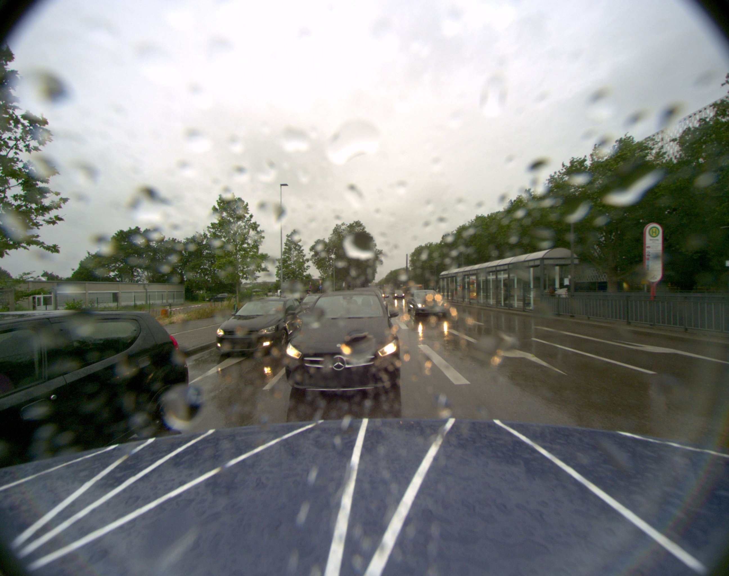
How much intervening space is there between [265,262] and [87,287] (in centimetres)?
3480

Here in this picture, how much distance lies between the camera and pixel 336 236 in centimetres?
6151

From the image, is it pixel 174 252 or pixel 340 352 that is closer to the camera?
pixel 340 352

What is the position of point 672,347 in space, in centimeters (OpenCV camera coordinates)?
(763, 140, 637)

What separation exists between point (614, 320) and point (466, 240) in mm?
55671

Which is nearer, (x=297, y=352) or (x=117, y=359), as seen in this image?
(x=117, y=359)

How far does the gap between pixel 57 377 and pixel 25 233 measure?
357 inches

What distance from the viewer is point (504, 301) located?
16731mm

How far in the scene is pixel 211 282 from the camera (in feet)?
182

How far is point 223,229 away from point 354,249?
39.7 m

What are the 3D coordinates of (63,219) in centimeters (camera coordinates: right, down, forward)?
(-924, -218, 781)

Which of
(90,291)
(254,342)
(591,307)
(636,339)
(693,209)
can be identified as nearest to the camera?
(254,342)

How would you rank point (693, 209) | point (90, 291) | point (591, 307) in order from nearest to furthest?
point (591, 307) → point (693, 209) → point (90, 291)

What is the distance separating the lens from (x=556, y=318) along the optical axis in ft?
36.7

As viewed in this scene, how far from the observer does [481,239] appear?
5485 cm

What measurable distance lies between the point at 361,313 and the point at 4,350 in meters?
5.30

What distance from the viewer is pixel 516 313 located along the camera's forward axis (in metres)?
13.8

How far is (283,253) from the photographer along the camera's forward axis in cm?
3054

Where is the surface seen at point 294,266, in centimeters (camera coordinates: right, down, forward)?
(-880, -298, 3169)

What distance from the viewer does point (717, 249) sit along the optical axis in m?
27.4

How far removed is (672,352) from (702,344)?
67cm

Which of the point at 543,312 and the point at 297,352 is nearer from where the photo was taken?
the point at 297,352

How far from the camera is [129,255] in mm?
57647
